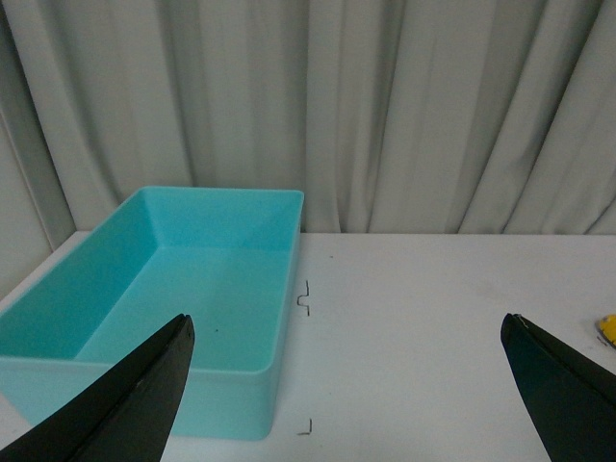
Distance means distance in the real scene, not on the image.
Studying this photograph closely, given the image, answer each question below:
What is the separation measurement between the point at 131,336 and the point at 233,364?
128 millimetres

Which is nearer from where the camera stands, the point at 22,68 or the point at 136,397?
the point at 136,397

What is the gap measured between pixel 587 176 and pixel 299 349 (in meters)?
0.446

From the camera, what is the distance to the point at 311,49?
43.1 cm

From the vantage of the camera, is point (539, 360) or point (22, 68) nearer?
point (539, 360)

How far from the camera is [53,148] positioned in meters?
0.515

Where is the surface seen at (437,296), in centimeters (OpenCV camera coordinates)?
(17.3, 8.0, 51.1)

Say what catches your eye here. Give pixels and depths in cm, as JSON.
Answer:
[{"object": "yellow toy", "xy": [606, 330], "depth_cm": 44.4}]

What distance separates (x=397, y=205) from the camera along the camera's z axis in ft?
1.800

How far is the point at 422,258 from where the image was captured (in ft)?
1.934

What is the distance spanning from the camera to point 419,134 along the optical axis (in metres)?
0.488

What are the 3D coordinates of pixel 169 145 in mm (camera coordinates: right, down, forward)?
(-181, -119, 502)

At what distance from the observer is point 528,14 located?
0.432 m

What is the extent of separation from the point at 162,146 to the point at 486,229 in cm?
48.3

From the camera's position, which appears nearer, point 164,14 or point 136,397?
point 136,397

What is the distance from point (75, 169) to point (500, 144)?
57.6 cm

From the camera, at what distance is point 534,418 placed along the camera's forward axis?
0.290 feet

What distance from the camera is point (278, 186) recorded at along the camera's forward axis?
541 millimetres
